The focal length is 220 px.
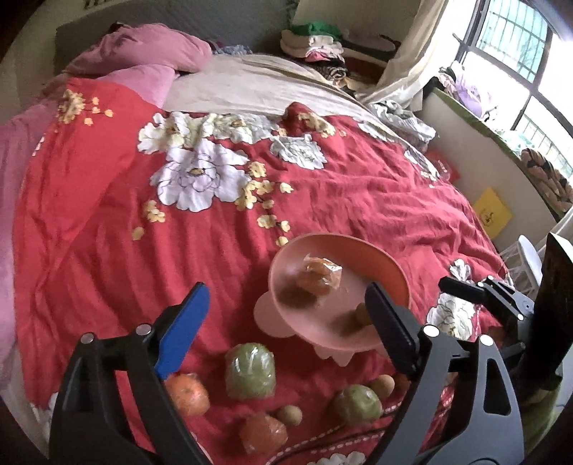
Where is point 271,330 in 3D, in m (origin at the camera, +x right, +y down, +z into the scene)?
(-0.013, 0.090, 0.180)

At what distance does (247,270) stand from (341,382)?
0.152 m

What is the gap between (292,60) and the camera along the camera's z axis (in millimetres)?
1301

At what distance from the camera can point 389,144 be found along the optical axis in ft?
1.635

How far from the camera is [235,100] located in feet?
1.805

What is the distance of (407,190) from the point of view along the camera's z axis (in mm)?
386

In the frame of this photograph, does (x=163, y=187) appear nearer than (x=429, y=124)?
Yes

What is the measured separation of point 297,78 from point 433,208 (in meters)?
0.858

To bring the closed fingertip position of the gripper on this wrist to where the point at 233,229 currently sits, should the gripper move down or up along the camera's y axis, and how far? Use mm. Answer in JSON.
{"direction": "up", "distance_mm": 34}

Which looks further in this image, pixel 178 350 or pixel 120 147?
pixel 120 147

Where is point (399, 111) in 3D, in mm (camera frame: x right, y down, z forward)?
(875, -909, 1359)

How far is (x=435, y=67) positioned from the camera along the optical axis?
104.4 centimetres

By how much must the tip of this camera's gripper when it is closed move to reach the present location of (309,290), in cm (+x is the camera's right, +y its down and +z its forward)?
(2.3, 2.5, 7.9)

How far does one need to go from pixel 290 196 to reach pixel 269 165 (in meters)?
0.082

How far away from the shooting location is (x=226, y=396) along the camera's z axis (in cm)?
14.8

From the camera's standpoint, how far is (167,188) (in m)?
0.263

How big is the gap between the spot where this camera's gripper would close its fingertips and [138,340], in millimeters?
89

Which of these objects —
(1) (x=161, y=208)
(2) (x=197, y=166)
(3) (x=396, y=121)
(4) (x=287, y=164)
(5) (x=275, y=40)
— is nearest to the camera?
(1) (x=161, y=208)

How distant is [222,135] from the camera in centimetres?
37.3

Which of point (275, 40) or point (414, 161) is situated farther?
point (275, 40)

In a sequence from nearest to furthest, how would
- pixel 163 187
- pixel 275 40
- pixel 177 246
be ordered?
pixel 177 246 < pixel 163 187 < pixel 275 40

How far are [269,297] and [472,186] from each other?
172.4 cm

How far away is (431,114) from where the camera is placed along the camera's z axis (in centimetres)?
134.6

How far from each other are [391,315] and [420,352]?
23mm

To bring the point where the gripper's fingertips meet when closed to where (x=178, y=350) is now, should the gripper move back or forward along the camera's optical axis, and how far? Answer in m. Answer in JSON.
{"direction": "back", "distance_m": 0.056}

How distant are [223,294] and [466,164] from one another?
1788 millimetres

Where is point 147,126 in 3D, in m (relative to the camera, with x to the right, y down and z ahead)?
(-0.265, -0.197, 0.328)
